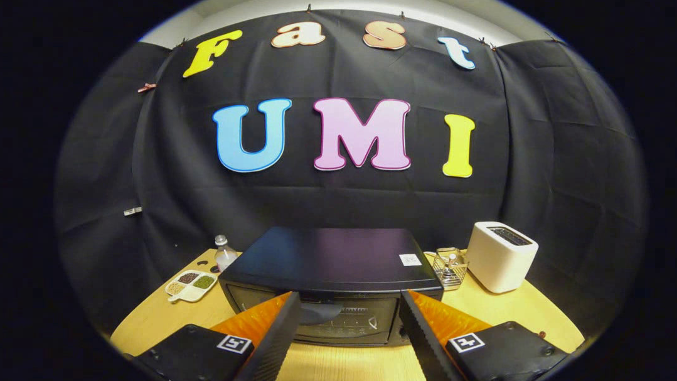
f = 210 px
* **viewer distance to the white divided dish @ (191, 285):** 16.1in
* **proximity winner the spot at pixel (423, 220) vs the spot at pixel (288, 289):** The spot at pixel (288, 289)
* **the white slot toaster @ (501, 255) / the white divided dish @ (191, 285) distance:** 33.0in
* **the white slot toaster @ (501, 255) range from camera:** 14.5in
